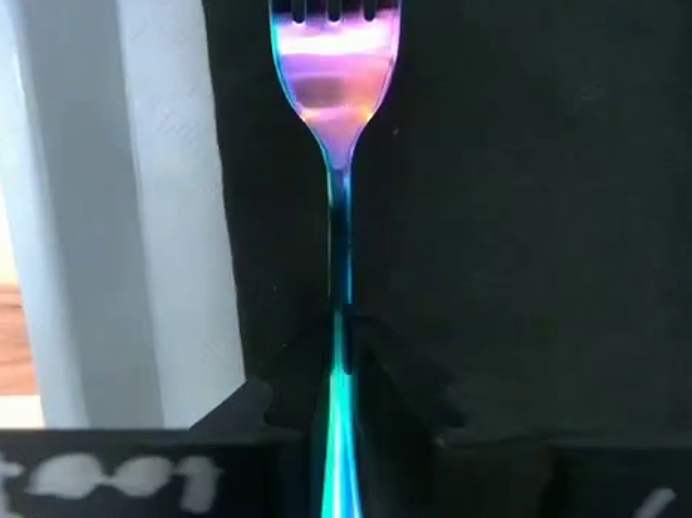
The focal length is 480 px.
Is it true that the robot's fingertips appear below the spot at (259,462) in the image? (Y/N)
N.
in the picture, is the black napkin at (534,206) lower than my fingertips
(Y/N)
N.
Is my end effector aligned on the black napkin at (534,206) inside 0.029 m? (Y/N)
N.
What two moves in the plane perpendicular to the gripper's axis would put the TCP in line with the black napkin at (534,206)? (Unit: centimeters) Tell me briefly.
You'd move 4.2 cm to the right and 2.9 cm up.
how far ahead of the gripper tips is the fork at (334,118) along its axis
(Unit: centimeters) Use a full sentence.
The remaining forward travel before the fingers are even with the fork at (334,118) is 0.6 cm.
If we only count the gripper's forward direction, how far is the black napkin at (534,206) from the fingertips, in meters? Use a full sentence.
In the pointing direction, the distance still to close between the jaws and the black napkin at (534,206) is 0.007 m.
